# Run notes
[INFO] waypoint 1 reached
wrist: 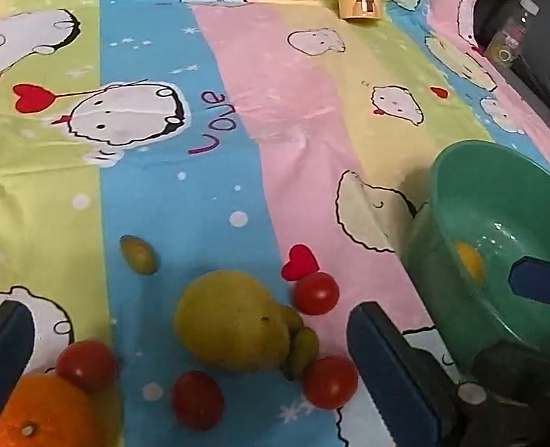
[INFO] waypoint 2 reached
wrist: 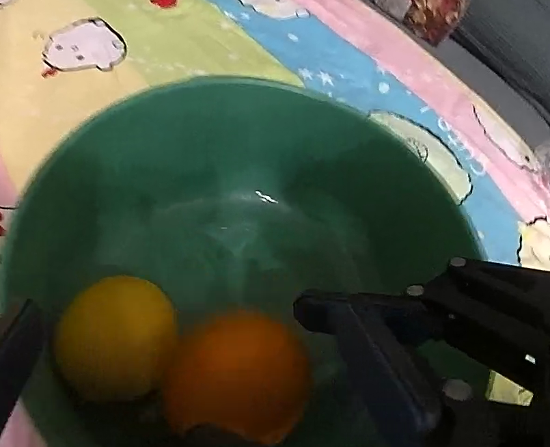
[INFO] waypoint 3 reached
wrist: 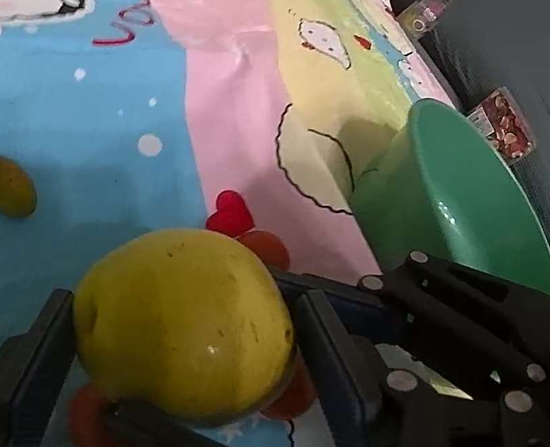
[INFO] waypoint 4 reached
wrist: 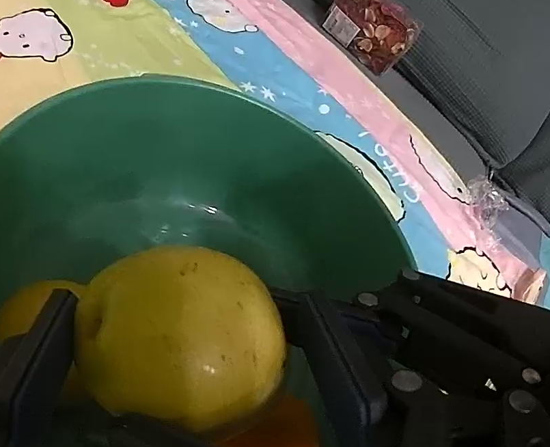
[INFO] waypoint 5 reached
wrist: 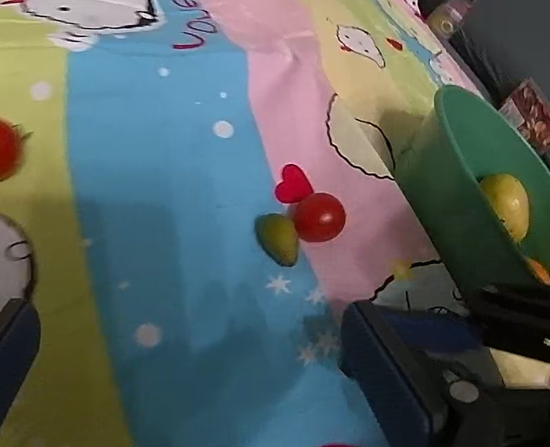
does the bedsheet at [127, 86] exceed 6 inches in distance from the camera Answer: yes
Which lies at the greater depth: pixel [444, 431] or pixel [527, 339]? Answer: pixel [527, 339]
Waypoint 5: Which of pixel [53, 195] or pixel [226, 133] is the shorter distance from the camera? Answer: pixel [53, 195]
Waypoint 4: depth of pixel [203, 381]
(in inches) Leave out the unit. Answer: 3.3
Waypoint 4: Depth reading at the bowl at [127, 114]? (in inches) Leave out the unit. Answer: 7.3
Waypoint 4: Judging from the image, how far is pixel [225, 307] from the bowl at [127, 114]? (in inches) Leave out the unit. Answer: 5.2
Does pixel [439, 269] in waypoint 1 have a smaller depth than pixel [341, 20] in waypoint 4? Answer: yes
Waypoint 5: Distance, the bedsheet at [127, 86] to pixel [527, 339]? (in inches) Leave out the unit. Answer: 9.7
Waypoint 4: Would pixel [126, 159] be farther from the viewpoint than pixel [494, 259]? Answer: no
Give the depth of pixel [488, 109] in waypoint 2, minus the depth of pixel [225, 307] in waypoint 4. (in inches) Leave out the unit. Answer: 14.8
